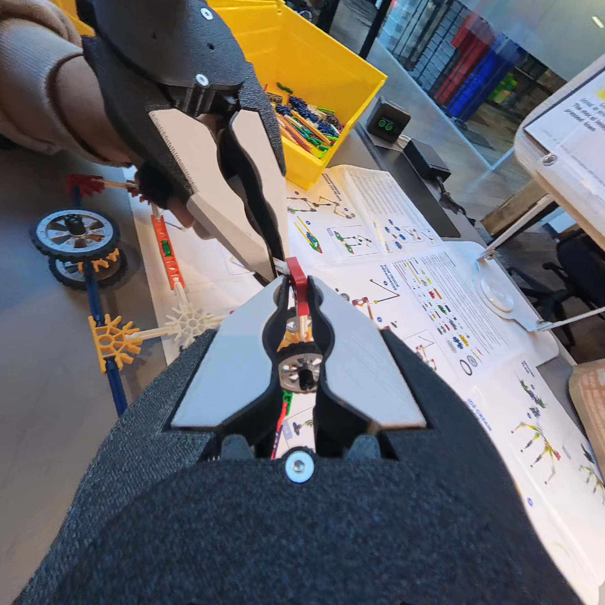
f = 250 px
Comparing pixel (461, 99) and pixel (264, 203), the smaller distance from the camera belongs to pixel (264, 203).
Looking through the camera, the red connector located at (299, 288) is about 5.3 inches away.
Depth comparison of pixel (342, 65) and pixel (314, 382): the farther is pixel (342, 65).
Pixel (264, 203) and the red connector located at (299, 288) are 2.2 inches apart.
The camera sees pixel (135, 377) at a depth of 7.0 inches.
